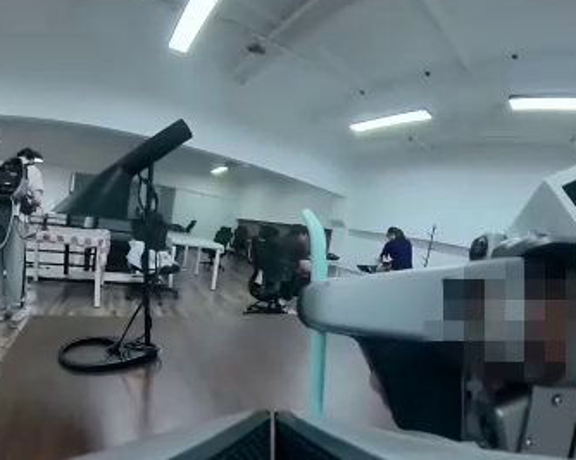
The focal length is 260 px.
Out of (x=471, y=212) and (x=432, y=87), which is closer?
(x=432, y=87)

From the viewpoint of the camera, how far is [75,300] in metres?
2.19

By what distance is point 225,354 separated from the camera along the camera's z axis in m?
0.57

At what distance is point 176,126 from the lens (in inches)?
18.92

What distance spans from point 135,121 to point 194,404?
3939 mm

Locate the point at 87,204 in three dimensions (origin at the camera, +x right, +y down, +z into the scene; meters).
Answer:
(-0.355, -0.060, 0.397)

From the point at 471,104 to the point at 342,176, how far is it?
266.1cm

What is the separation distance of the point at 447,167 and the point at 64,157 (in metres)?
5.99

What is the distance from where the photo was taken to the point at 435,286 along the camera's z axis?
95mm

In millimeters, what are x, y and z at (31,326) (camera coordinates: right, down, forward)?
(-630, 207, 440)

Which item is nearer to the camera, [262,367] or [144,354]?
[144,354]

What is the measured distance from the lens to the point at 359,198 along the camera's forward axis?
501.3 cm

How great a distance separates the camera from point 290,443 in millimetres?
78

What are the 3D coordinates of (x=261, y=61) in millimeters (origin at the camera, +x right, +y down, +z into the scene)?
(-312, -2214, 3210)

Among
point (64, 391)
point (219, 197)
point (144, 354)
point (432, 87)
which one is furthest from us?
point (219, 197)

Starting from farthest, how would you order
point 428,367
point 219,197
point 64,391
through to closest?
1. point 219,197
2. point 64,391
3. point 428,367

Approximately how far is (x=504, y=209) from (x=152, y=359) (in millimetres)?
4270

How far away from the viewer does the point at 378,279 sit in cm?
10.7

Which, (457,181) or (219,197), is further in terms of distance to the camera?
(219,197)

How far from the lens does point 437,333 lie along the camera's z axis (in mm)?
88

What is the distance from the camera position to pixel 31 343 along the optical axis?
1.238ft

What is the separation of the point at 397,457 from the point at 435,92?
4.11m

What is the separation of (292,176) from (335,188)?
3.287 feet
